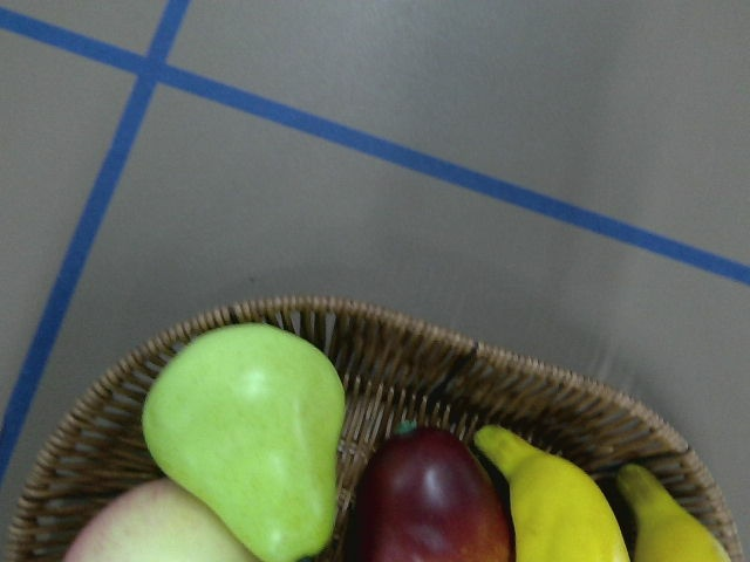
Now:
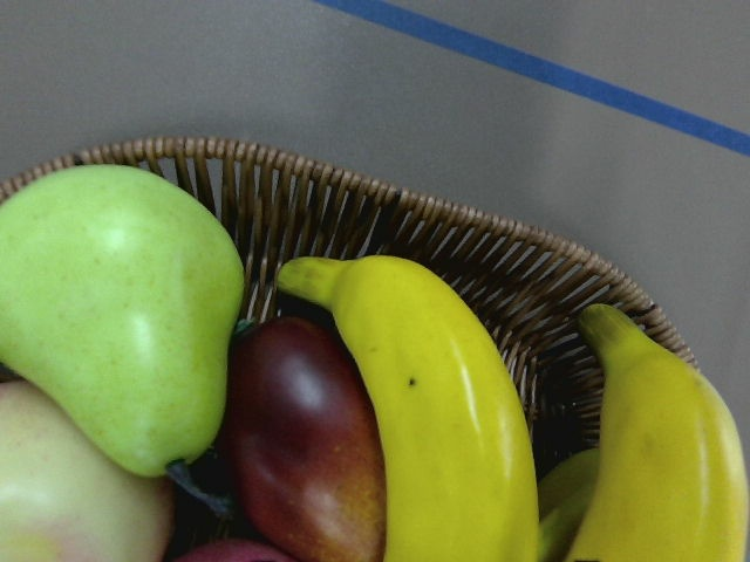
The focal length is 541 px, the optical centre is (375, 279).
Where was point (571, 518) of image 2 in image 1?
out of view
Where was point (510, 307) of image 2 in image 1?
[563, 431]
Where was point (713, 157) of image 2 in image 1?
out of view
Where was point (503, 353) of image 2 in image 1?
hidden
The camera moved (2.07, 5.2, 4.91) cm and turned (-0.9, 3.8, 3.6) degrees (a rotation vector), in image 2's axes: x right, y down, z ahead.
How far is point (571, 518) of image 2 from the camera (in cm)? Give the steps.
Same point in image 1: out of view, so can't triangulate
Estimated depth ≈ 15.2 cm
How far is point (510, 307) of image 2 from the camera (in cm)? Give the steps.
Same point in image 1: (563, 431)
Lens distortion: small
Corrected for the turn = (563, 431) rotated by (0.9, -3.8, -3.6) degrees = (532, 408)
Shift in y = 408 - 307 = 101 px
Pixels from centre = 408 - 279 = 129 px
Depth = (focal length × move down - pixels from centre × move ahead) / shift = (541 × 5.2 - 129 × 4.91) / 101 = (2813.2 - 633.39) / 101 = 2179.81 / 101 = 21.6 cm
